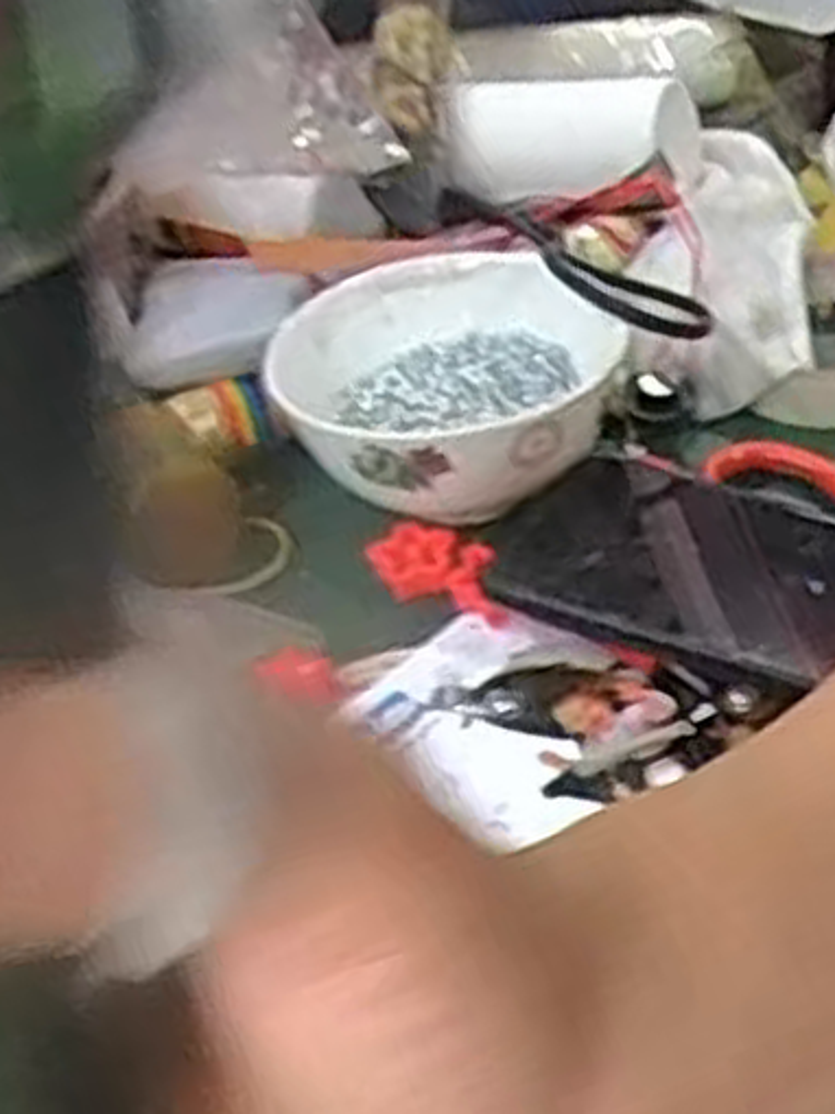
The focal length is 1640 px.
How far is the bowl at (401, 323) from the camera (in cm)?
53.7
